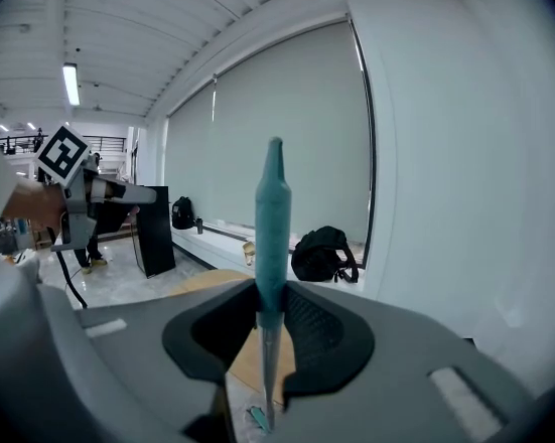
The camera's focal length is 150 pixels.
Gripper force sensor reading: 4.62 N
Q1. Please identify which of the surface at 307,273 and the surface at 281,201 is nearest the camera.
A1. surface at 281,201

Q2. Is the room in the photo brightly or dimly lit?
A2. The room is brightly lit.

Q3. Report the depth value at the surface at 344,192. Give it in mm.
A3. 1016

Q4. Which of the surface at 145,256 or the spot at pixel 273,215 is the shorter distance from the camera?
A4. spot at pixel 273,215

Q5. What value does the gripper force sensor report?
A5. The gripper force sensor reports 4.62 N.

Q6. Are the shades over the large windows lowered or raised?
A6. The window shades are lowered.

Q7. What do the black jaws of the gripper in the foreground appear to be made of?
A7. Rubber or plastic

